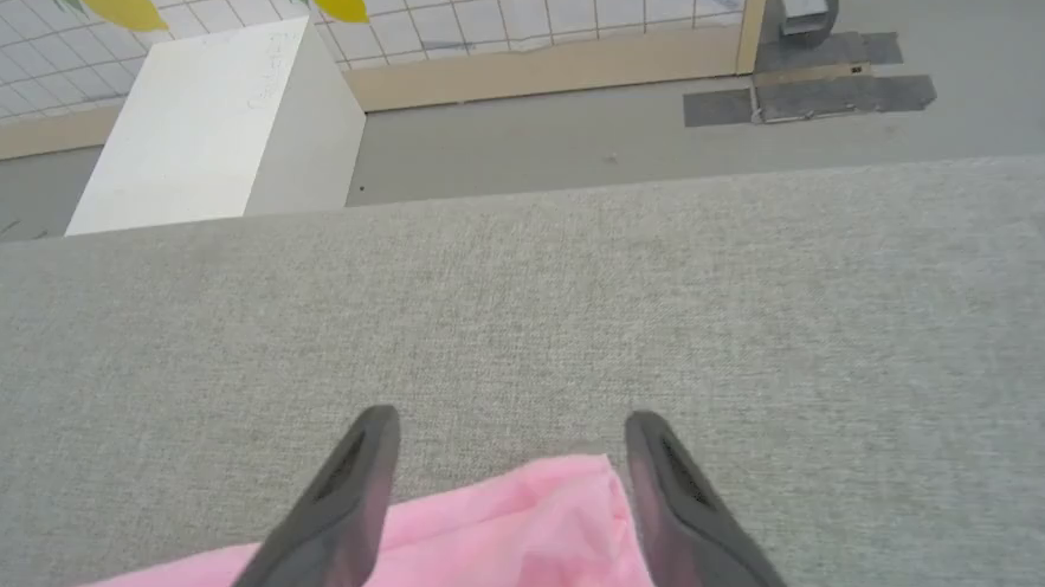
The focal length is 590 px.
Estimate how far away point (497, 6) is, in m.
0.604
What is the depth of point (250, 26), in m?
0.656
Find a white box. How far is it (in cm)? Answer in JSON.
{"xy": [220, 124], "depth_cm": 60.1}
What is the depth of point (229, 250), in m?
0.230
